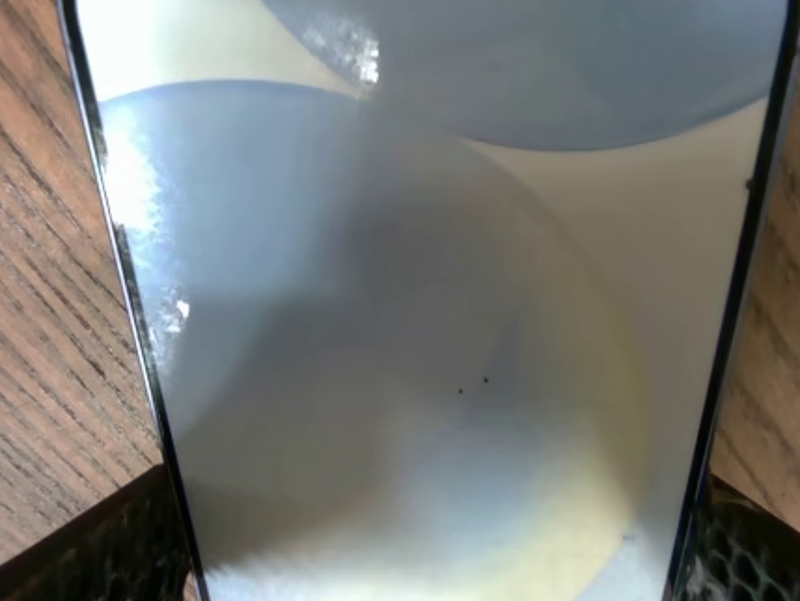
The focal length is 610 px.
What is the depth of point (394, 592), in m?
0.091
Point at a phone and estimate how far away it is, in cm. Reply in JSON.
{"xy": [437, 146], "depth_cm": 6.6}
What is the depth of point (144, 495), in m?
0.080
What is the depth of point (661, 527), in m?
0.085
